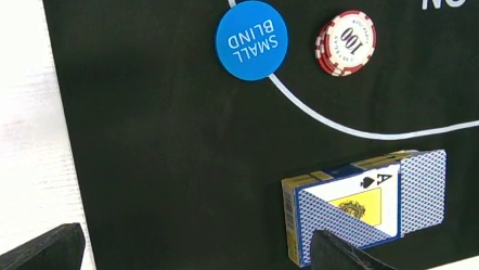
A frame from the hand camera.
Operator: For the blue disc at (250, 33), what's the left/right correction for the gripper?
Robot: 2.9 cm to the right
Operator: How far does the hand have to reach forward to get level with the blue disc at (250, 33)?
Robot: 17.3 cm
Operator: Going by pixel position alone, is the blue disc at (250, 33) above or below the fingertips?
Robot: above
